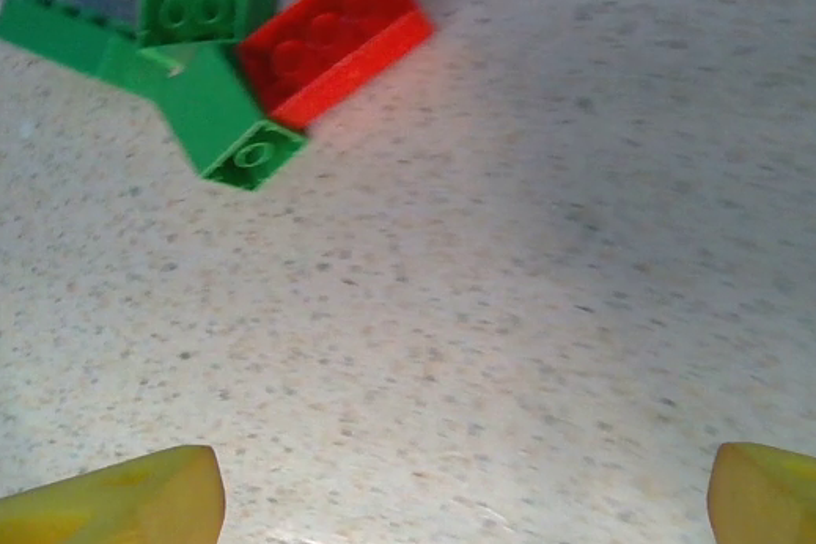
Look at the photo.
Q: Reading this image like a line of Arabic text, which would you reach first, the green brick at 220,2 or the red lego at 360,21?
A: the red lego
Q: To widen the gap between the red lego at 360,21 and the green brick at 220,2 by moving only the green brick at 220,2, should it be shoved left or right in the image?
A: left
